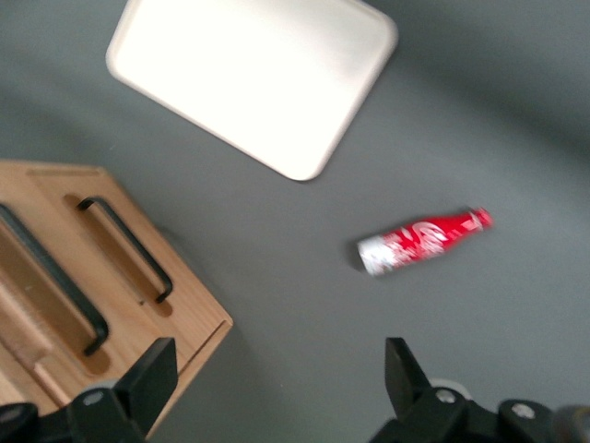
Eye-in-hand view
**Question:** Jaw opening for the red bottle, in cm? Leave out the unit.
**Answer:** 5.2

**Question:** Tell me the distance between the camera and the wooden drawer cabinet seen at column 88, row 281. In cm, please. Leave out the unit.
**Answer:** 38.7

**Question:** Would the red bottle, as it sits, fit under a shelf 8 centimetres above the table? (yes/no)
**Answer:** Yes.

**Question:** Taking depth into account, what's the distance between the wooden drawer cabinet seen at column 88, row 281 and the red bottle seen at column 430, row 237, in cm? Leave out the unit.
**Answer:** 43.9

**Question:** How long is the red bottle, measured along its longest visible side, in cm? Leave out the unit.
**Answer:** 19.6

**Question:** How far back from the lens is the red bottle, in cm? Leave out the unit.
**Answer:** 50.9

